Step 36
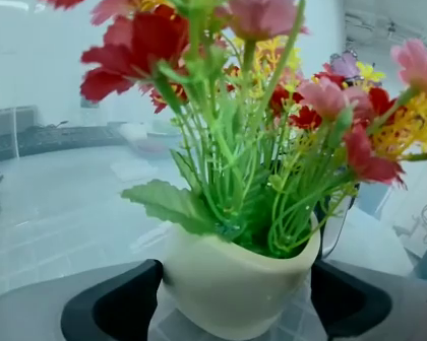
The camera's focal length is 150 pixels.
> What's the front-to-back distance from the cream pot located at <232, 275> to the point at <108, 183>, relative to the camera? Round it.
around 0.16 metres
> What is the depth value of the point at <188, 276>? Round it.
around 0.09 metres
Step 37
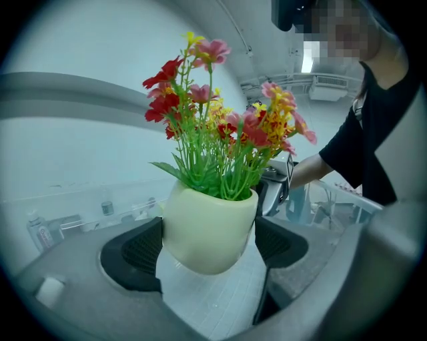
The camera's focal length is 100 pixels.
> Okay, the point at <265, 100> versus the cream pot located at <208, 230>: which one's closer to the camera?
the cream pot located at <208, 230>
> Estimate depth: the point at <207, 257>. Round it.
around 0.06 metres
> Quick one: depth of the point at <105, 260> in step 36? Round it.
around 0.12 metres
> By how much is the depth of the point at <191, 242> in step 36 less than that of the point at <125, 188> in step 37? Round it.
0.10 metres
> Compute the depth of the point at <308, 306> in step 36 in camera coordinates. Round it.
around 0.11 metres
